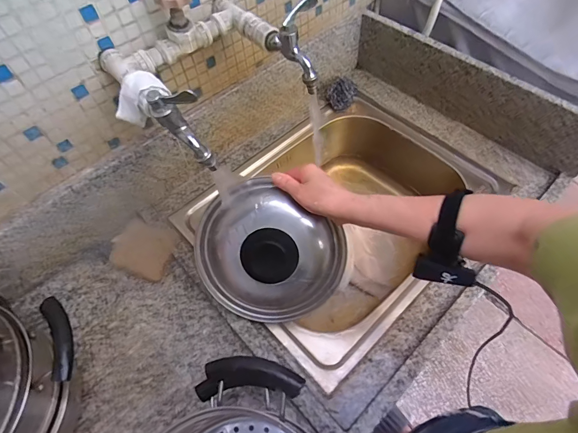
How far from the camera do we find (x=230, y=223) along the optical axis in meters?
0.532

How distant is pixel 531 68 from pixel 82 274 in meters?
0.933

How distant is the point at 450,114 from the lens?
81.7 cm

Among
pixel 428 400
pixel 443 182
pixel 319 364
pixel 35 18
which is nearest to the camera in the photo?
pixel 35 18

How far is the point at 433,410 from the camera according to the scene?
115.2 centimetres

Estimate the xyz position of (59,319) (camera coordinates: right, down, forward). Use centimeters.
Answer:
(-29.4, 13.2, 46.5)

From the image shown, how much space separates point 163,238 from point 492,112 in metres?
0.711

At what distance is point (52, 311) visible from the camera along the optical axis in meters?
0.469

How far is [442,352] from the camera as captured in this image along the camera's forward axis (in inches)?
48.76

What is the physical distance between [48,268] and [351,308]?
23.42 inches

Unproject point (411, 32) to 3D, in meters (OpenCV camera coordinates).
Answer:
(0.268, -0.400, 0.764)

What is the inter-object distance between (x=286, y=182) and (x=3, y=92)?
38.1 cm

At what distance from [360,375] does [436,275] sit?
232mm

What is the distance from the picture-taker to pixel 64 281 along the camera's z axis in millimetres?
676

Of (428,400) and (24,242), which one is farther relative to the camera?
(428,400)

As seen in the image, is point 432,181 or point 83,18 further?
point 432,181

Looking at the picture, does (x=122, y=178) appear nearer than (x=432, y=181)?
Yes

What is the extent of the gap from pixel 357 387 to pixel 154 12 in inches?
25.40

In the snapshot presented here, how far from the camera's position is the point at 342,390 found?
1.808 ft

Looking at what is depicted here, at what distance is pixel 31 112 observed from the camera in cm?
50.3

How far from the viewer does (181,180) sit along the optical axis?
761 millimetres

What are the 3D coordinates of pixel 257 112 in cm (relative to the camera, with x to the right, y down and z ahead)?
(-6.9, -23.2, 79.3)

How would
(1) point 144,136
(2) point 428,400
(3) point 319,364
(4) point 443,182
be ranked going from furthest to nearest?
(2) point 428,400, (4) point 443,182, (1) point 144,136, (3) point 319,364
